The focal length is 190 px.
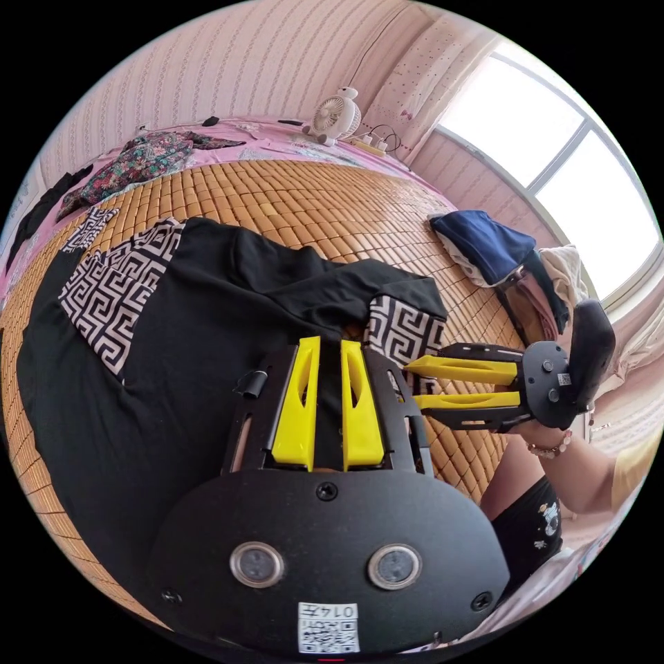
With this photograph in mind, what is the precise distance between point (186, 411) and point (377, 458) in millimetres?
148

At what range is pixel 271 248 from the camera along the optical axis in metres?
0.216

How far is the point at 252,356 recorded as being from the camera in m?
0.161

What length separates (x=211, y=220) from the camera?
0.626 ft

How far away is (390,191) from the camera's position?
0.469m

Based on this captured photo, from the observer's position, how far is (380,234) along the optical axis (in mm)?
327

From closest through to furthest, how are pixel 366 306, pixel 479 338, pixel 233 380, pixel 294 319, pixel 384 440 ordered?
pixel 384 440
pixel 233 380
pixel 294 319
pixel 366 306
pixel 479 338

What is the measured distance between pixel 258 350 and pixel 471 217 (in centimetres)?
58.1

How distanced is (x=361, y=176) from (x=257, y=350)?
593 mm

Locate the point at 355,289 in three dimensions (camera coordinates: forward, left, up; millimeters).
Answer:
(220, -23, 57)

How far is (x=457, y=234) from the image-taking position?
14.50 inches

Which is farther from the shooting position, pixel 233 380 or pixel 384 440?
pixel 233 380

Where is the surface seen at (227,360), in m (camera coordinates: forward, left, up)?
(0.152, 0.092, -0.018)

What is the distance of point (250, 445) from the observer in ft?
0.202

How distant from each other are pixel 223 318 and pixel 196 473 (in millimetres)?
136

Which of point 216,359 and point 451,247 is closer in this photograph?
point 216,359

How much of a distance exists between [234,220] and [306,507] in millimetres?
317

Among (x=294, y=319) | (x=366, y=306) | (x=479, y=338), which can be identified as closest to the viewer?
(x=294, y=319)

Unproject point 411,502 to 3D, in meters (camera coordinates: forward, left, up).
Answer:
(0.042, -0.022, -0.047)

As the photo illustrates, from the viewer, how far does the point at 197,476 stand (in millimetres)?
104

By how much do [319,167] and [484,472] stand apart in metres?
0.737

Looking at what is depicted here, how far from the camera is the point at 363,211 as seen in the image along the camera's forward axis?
13.71 inches

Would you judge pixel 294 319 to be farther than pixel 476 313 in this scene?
No
